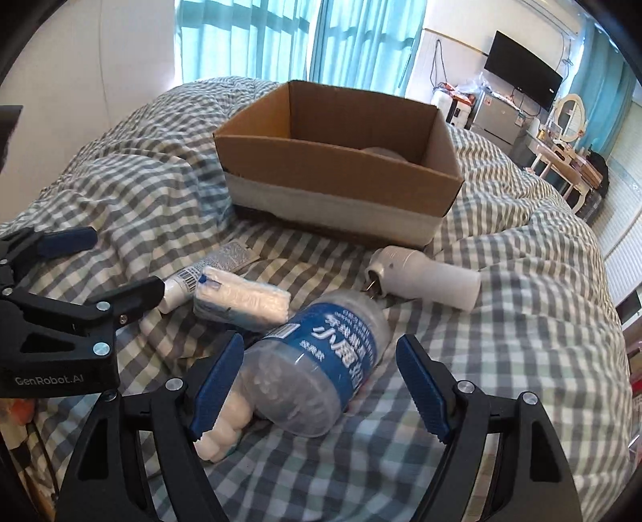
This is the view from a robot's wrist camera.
[request] Which lies at a shorter distance from the camera: the white tube at (222, 259) or pixel (189, 300)?
A. pixel (189, 300) B. the white tube at (222, 259)
[reply] A.
[request] Which is the closer of the two, the open cardboard box at (337, 189) or the blue label at (321, 357)?
A. the blue label B. the open cardboard box
[reply] A.
[request] What's the spatial distance between the blue-white soft pack at (241, 301) and the open cardboard box at (337, 189)?
A. 0.043 m B. 0.124 m C. 0.073 m D. 0.025 m
[reply] B.
[request] i need the depth for the blue-white soft pack at (241, 301)
A. 0.276 m B. 0.126 m
[reply] B.
[request] Depth order question: does pixel (448, 276) come after pixel (466, 149) going away from the camera?
A. Yes B. No
[reply] B.
[request] Compared with pixel (158, 348), is pixel (301, 454) closer to the camera?
A. No B. Yes
[reply] B.
[request] For this image, determine the depth of pixel (208, 141).
A. 0.291 m B. 0.593 m C. 2.467 m D. 1.209 m
[reply] A.
